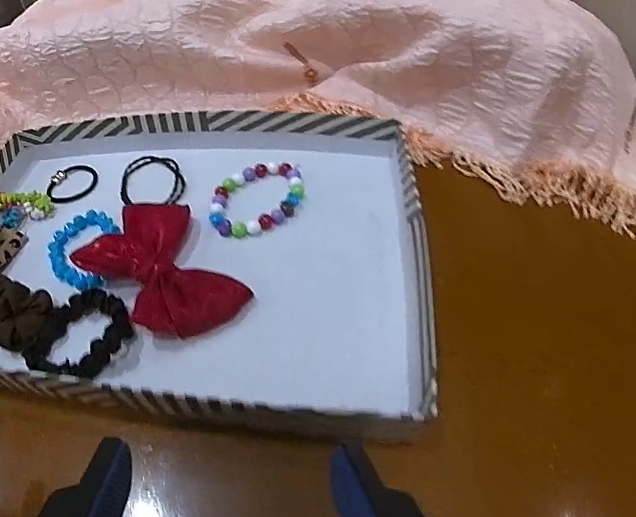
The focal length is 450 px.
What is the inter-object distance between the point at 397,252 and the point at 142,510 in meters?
0.210

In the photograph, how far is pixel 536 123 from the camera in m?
0.323

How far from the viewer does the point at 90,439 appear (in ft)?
0.650

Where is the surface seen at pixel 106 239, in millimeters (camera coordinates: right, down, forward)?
(-129, -15, 255)

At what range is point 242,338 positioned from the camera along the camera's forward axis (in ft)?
0.791

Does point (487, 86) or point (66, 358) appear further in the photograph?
point (487, 86)

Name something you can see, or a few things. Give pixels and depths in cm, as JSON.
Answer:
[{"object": "pink cloth", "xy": [320, 22], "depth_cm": 35.2}]

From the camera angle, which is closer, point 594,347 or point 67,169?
point 594,347

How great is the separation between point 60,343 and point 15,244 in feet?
0.342

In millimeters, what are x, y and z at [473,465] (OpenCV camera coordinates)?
(82, 98, 199)

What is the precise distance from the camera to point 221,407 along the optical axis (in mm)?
184

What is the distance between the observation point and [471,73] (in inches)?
13.03

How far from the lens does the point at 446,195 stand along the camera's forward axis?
1.090 feet

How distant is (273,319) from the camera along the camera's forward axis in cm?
25.0

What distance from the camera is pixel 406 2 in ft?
1.031

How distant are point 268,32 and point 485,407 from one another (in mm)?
347

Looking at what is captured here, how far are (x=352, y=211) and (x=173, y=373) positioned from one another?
16.0cm

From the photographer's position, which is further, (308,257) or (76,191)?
(76,191)
